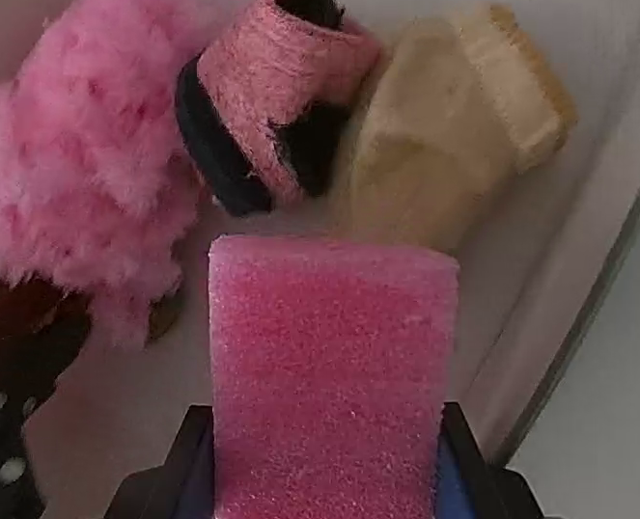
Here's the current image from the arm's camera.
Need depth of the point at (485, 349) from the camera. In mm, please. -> Roughly 189 millimeters.
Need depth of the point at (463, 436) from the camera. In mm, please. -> Roughly 103 millimeters.
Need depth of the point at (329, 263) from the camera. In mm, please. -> Roughly 107 millimeters.
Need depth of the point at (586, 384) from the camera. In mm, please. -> Roughly 184 millimeters.
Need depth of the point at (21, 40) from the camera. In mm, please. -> Roughly 180 millimeters.
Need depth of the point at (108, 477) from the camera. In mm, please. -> Roughly 234 millimeters.
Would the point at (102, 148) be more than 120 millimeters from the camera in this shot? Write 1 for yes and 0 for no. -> 1
